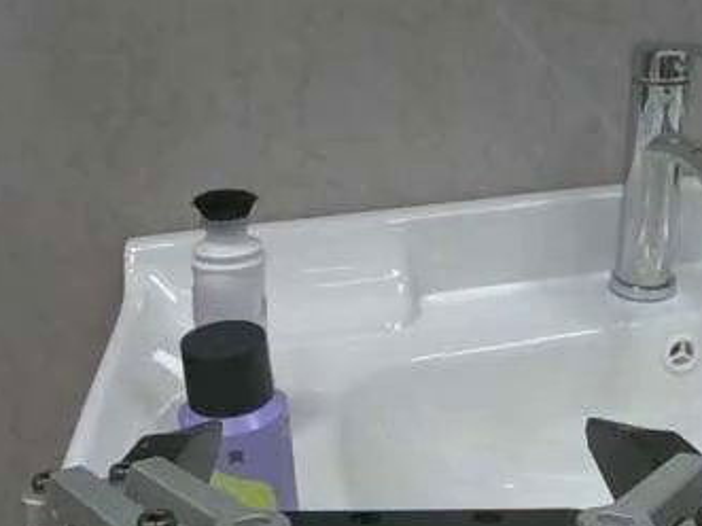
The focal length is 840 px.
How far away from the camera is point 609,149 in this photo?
684 millimetres

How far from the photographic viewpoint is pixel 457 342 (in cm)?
60.2

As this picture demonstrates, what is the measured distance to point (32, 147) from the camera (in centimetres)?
62.4

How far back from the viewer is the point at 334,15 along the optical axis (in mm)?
620

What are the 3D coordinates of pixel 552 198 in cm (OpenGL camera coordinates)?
(16.3, 5.3, -67.5)

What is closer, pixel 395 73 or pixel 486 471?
pixel 486 471

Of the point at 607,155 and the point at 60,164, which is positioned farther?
the point at 607,155

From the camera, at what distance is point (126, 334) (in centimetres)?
54.7

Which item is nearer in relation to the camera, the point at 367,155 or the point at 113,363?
the point at 113,363

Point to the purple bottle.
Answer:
(236, 414)

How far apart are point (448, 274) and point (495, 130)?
4.78 inches

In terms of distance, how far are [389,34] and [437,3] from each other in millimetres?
44

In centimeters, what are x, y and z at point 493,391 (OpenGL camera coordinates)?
(9.9, -8.9, -58.4)

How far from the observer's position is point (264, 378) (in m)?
0.330

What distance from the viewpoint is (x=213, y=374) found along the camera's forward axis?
31.9 centimetres

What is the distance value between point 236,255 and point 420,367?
0.658 feet

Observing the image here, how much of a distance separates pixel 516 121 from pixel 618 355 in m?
0.200

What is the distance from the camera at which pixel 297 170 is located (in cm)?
65.5
